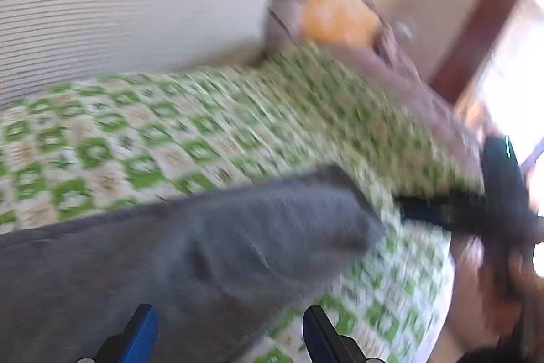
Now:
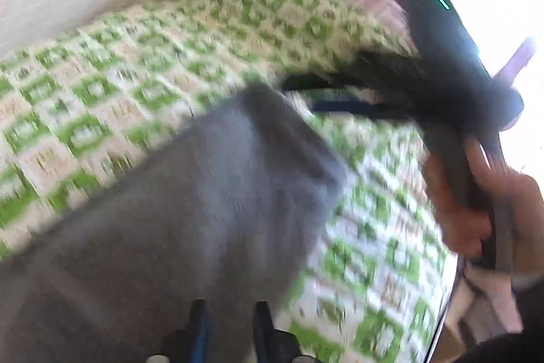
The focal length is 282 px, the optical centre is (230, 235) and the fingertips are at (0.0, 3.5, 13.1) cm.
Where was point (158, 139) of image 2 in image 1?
[251, 169]
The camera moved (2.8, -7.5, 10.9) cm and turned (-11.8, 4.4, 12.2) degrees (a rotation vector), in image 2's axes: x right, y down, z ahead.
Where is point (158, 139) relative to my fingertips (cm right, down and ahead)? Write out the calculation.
In image 1: (251, 169)
Lens distortion: too large to triangulate
Estimated depth: about 21.2 cm
Right of the camera: about -5.7 cm
Down from the camera: about -7.7 cm
Offset = (right, down, depth) - fingertips = (-5.7, -7.7, 21.2) - (0.0, 3.5, 13.1) = (-5.7, -11.2, 8.1) cm
Between the fingers? no
